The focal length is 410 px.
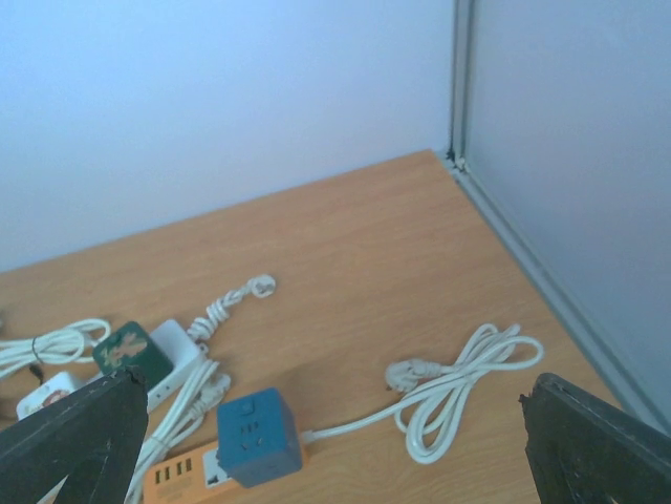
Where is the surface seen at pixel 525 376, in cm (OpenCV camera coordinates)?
(20.6, 13.6, 43.6)

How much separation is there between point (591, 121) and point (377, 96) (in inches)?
12.78

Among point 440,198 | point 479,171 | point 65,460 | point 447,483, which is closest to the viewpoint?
point 65,460

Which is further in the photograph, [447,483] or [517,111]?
[517,111]

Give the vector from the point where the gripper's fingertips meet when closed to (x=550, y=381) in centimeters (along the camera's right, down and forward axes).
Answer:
(4.5, -0.6, -1.1)

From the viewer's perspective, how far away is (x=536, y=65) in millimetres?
474

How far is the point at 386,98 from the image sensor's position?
2.155 feet

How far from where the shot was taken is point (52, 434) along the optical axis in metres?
0.06

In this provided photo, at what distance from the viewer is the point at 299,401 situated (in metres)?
0.46

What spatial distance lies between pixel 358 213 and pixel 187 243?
0.28 m

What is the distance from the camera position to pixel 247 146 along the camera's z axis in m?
0.66

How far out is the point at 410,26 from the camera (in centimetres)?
58.7

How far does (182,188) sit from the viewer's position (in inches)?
26.94

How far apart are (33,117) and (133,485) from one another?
0.48 meters

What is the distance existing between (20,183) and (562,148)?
0.75 m

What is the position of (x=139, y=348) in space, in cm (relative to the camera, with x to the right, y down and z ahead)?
(-20.6, 10.6, 44.0)

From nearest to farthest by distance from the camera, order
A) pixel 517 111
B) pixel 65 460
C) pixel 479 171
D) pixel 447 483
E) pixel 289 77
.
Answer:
pixel 65 460 < pixel 447 483 < pixel 517 111 < pixel 289 77 < pixel 479 171

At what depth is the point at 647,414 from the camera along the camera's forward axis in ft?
1.31

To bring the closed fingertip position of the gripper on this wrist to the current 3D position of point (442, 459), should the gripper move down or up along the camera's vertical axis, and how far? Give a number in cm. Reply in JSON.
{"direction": "down", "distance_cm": 16.9}

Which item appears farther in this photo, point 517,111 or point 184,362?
point 517,111

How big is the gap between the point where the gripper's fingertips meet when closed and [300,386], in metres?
0.40

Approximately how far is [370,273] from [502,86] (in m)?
0.31

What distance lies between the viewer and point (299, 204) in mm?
697

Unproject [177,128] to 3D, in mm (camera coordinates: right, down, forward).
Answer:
(-230, -179, 611)

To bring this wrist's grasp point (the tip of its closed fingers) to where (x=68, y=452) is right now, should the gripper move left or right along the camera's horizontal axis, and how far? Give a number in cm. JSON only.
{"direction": "left", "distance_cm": 4.5}

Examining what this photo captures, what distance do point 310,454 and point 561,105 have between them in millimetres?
460

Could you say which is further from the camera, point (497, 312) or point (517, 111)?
point (517, 111)
